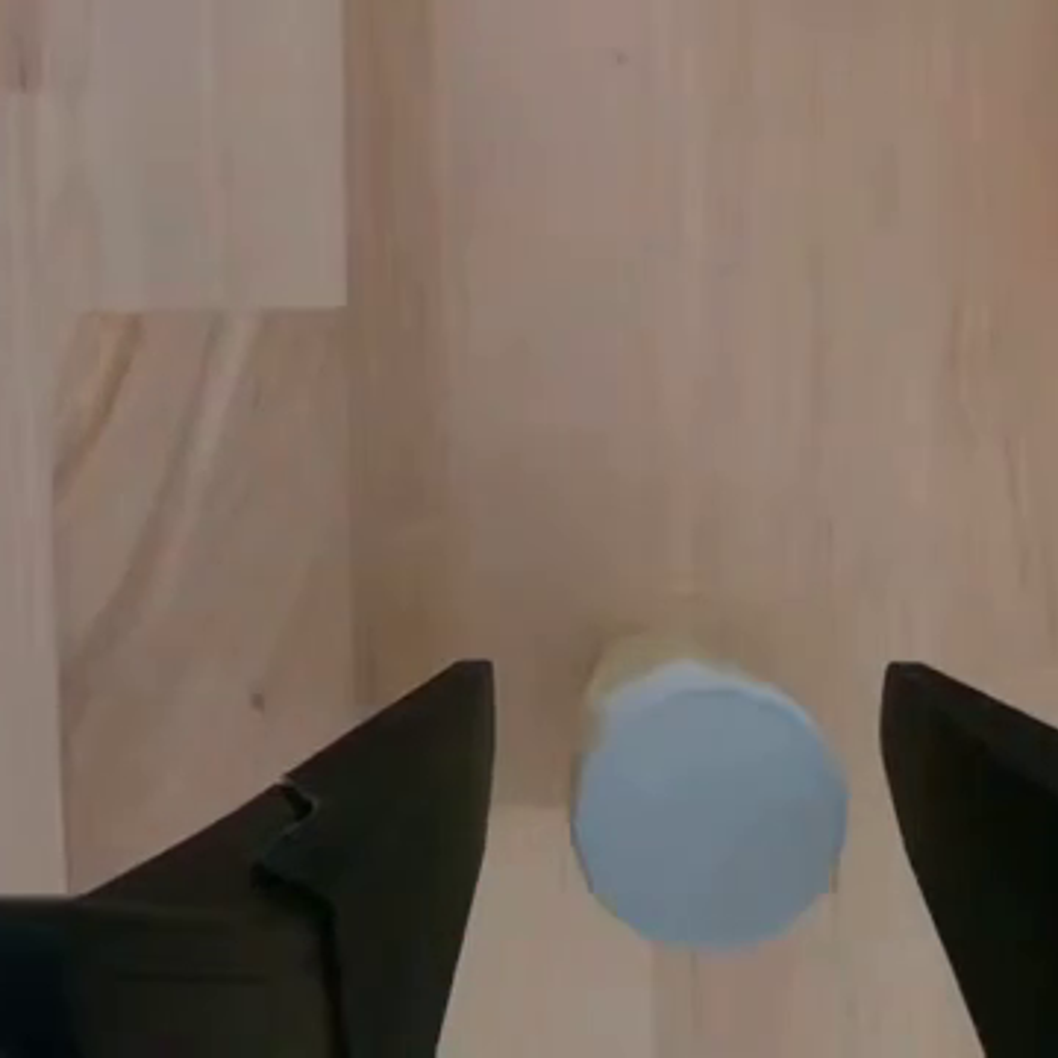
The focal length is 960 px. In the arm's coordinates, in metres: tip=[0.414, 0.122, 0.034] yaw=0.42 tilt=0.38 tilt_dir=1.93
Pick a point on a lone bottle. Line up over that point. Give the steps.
Lone bottle: pixel (706, 800)
Spot straight below the gripper: (703, 693)
Gap right in the picture ≈ -0.003 m
Gap up in the picture ≈ -0.006 m
Picture right, in the arm's axes = (cos(yaw), sin(yaw)) = (cos(0.42), sin(0.42)) = (0.913, 0.408)
Picture up, in the arm's axes = (-sin(yaw), cos(yaw)) = (-0.408, 0.913)
Move = gap right · picture right + gap up · picture up = -0.003 · (0.913, 0.408) + (-0.006) · (-0.408, 0.913) = (0.000, -0.007) m
Goal = tip + move = (0.414, 0.122) + (0.000, -0.007) = (0.414, 0.115) m
Length of the move = √(0.000² + (-0.007)²) = 0.007 m
Lined up to begin with (within 0.02 m)? 0.007 < 0.02, so yes
